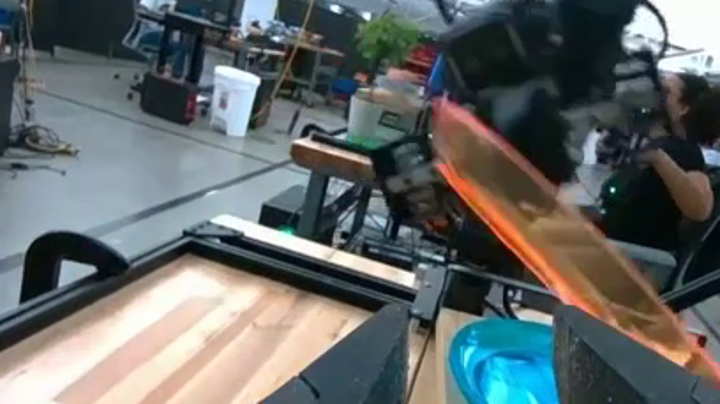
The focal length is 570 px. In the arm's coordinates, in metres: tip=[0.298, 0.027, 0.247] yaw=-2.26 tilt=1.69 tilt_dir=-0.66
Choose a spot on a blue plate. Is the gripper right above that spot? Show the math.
Blue plate: pixel (500, 353)
Where the gripper would land: below the picture
Error right in the picture ~ 0.057 m
Error up in the picture ~ 0.225 m
Picture right, in the arm's axes = (cos(yaw), sin(yaw)) = (cos(-2.26), sin(-2.26)) = (-0.636, -0.772)
Picture up, in the arm's axes = (-sin(yaw), cos(yaw)) = (0.772, -0.636)
Move = error right * picture right + error up * picture up = 0.057 * (-0.636, -0.772) + 0.225 * (0.772, -0.636) = (0.137, -0.187) m
Goal = tip + move = (0.298, 0.027) + (0.137, -0.187) = (0.435, -0.160) m
Length of the move = sqrt(0.137**2 + (-0.187)**2) = 0.232 m
Lined up (within 0.02 m)? 0.232 >= 0.02, so no
